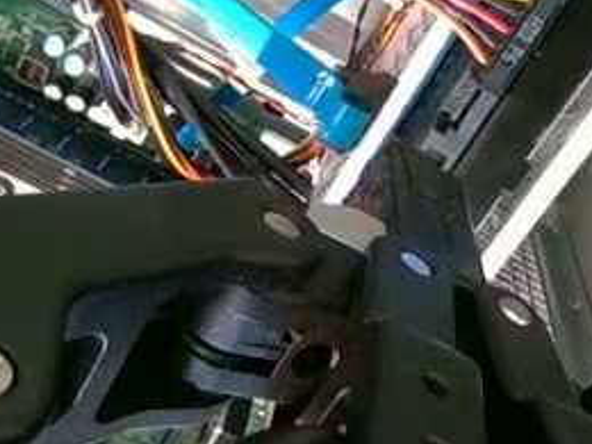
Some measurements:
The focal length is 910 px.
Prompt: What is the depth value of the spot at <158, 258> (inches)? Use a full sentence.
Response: The spot at <158, 258> appears at a camera distance of 4.0 in.

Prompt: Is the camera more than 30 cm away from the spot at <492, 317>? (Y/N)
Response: N

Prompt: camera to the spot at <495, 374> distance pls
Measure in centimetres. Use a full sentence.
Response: From where the picture was taken, the spot at <495, 374> is about 11.3 cm away.

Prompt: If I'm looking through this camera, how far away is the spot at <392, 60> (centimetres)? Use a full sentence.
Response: Relative to the camera, the spot at <392, 60> sits at a depth of 24.4 cm.

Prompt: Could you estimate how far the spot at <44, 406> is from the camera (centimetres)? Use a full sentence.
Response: The spot at <44, 406> sits 7.6 cm from the camera.

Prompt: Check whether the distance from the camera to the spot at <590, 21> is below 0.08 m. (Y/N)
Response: N

